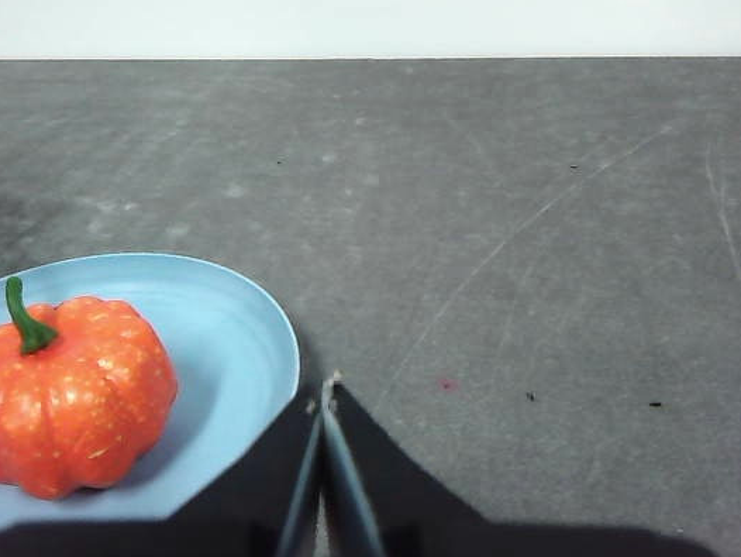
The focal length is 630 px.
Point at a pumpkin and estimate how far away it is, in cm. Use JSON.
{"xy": [66, 394], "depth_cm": 22.7}
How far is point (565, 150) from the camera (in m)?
0.500
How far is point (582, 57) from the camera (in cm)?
69.7
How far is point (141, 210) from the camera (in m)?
0.452
